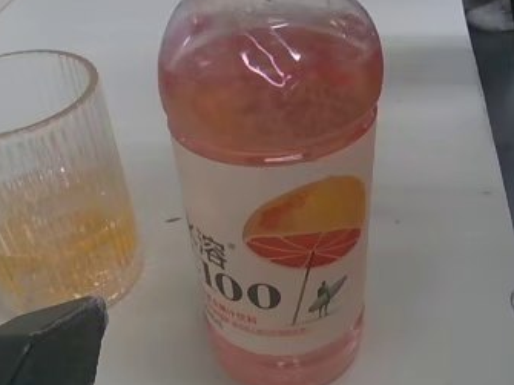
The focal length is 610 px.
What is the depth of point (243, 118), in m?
0.157
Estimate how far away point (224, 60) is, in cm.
15.4
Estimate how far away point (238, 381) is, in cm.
23.6
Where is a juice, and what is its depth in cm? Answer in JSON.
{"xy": [272, 78], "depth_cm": 15.4}
